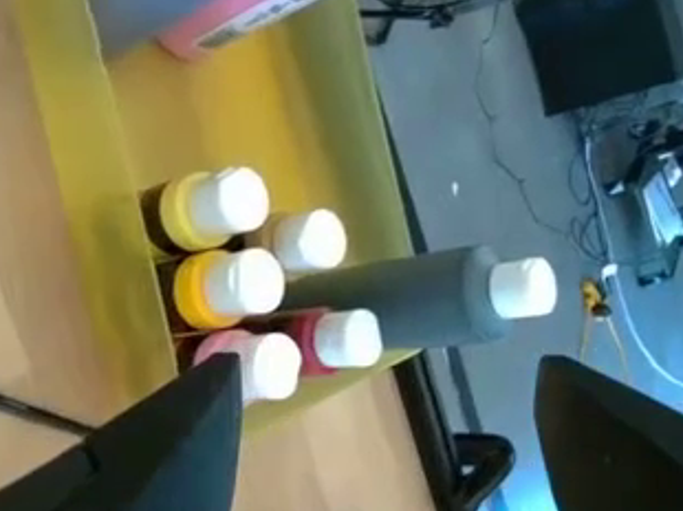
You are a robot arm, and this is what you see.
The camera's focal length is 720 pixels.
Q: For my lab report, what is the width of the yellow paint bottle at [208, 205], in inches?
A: About 1.3 inches across.
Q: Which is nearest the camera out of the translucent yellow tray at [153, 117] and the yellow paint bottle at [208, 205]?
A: The yellow paint bottle.
